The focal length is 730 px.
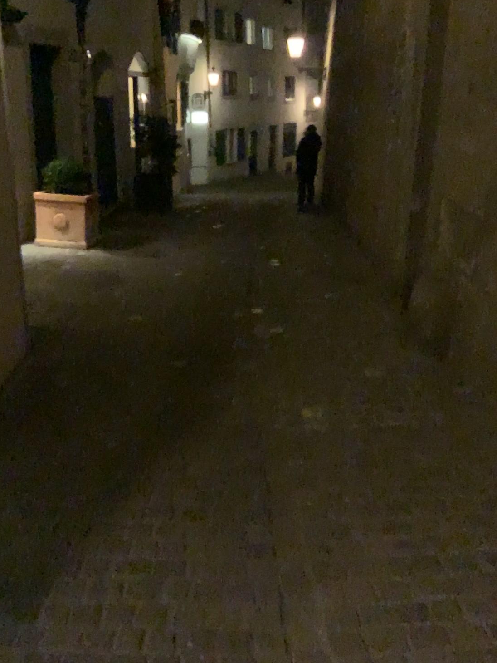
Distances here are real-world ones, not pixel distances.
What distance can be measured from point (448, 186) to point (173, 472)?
248 cm

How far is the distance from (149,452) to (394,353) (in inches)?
74.4

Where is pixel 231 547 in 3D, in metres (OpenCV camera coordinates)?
(-0.06, 0.72, 2.45)

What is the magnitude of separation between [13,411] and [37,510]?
92 centimetres

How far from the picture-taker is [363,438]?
3.29 metres

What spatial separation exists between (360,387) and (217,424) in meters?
0.89

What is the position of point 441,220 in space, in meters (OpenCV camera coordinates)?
(1.16, -0.66, 4.33)

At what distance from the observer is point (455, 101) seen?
435 cm

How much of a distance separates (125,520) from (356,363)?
2.05 m

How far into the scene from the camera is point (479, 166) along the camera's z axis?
12.7 ft

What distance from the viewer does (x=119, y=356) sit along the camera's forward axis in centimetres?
430

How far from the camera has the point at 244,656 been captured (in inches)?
77.8

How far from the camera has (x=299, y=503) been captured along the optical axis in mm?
2741

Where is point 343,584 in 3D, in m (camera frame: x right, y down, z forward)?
(0.30, 0.79, 2.27)

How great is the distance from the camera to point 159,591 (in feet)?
7.27

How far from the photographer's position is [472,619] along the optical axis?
2104mm

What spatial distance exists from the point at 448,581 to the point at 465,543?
228 millimetres

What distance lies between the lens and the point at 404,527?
257 centimetres
